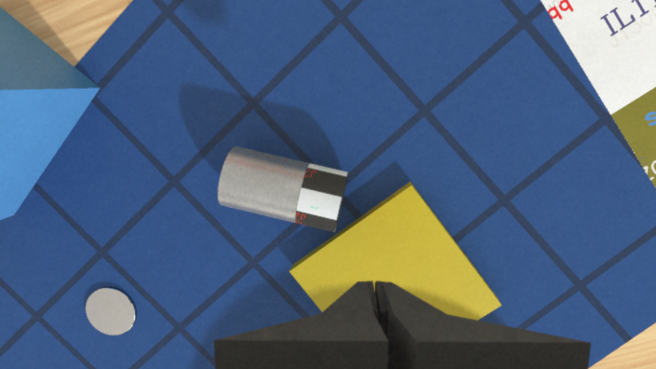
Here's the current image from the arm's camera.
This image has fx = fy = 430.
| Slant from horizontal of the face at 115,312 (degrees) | 0 |
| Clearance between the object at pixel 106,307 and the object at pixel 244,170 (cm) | 7.7 |
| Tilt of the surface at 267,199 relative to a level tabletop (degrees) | 11 |
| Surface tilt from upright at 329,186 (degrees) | 51 |
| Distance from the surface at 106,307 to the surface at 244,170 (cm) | 11.2 |
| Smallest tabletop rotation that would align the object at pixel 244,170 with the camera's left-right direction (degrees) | 12 |
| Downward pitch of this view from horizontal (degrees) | 75 |
